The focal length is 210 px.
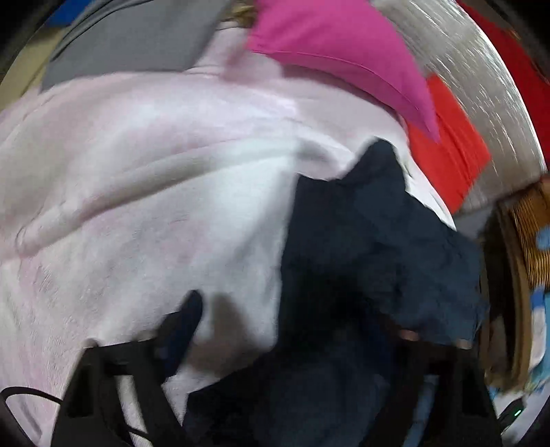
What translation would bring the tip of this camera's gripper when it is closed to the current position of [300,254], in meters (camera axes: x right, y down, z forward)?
(0.019, -0.021, 0.015)

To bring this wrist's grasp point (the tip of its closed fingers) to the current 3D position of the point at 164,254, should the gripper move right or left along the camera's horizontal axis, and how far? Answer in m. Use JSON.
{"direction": "left", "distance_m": 0.062}

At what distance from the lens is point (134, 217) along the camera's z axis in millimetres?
108

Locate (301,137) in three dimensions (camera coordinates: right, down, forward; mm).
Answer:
(32, -113, 223)

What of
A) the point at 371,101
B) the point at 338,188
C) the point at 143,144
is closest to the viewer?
the point at 143,144

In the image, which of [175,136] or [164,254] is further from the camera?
[175,136]

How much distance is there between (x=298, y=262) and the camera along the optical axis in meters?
0.14

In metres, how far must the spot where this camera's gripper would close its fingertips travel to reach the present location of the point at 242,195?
0.07

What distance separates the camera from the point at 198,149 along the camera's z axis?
14.6 cm

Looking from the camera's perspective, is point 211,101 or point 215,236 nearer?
point 215,236

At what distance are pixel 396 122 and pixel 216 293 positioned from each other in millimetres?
399

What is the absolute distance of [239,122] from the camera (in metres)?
0.19

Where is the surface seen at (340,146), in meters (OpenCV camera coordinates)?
(0.091, -0.122, 0.260)

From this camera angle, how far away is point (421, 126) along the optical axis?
0.30 meters

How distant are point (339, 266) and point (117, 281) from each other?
0.14 m

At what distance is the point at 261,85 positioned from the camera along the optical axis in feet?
0.80

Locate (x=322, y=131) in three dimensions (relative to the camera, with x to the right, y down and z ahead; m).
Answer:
(0.067, -0.142, 0.257)

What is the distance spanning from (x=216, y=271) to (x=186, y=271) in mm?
18

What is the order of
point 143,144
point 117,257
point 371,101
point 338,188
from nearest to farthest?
point 117,257
point 143,144
point 338,188
point 371,101

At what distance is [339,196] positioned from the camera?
0.17 meters

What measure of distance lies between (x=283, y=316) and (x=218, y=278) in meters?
0.05

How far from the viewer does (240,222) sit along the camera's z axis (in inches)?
5.40

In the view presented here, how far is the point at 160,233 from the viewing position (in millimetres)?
112

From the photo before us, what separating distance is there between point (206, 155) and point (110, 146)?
83 mm

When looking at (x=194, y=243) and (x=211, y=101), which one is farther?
(x=211, y=101)

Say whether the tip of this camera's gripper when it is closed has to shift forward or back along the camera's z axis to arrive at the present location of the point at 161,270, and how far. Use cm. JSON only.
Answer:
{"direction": "back", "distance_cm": 2.5}

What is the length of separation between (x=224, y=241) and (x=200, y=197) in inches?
1.34
